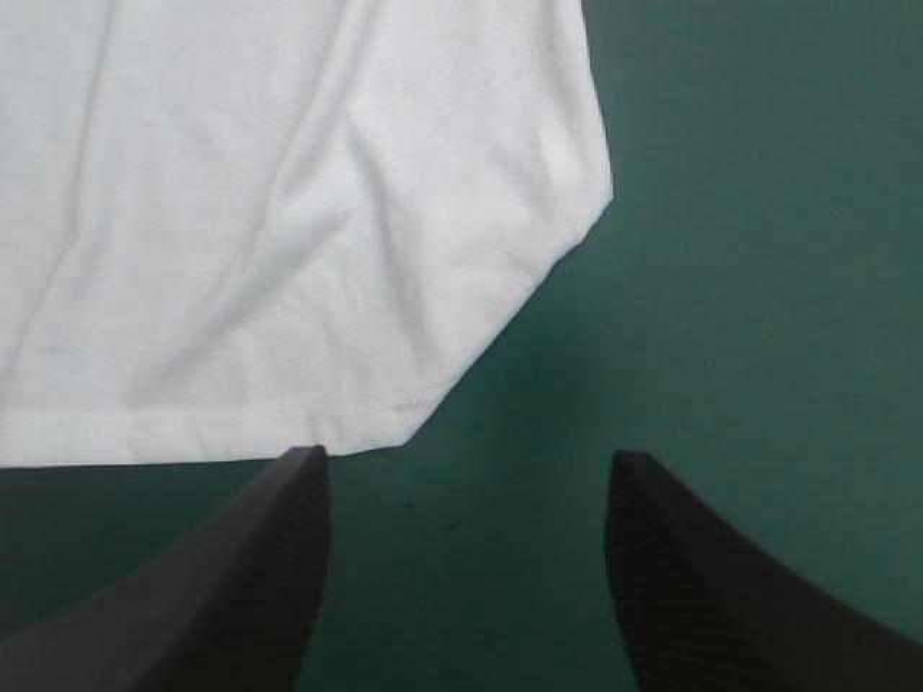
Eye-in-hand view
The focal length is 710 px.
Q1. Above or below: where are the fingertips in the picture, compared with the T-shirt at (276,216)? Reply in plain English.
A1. The fingertips appear below the T-shirt at (276,216) in the picture.

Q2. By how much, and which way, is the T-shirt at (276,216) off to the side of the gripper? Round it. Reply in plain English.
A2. Taken left-right from the claw, the T-shirt at (276,216) is located 8 centimetres left.

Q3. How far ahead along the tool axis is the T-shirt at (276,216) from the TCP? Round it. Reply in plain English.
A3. In the pointing direction, the distance still to close between the jaws and the T-shirt at (276,216) is 18 centimetres.

